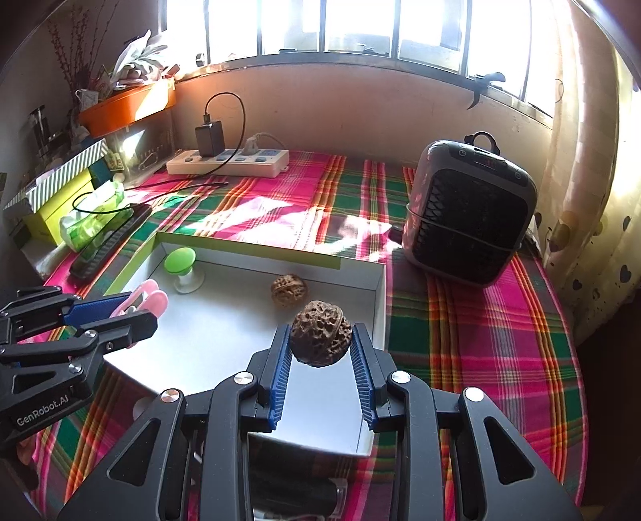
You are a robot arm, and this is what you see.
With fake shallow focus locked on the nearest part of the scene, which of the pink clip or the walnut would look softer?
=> the walnut
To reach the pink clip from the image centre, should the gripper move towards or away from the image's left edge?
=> towards
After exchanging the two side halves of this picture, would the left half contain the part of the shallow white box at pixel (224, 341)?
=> no
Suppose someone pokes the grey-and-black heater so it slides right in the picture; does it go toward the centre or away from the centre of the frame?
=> away from the centre
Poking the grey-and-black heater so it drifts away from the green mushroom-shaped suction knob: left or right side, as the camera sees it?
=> left
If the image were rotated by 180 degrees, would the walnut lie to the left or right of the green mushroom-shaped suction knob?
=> left
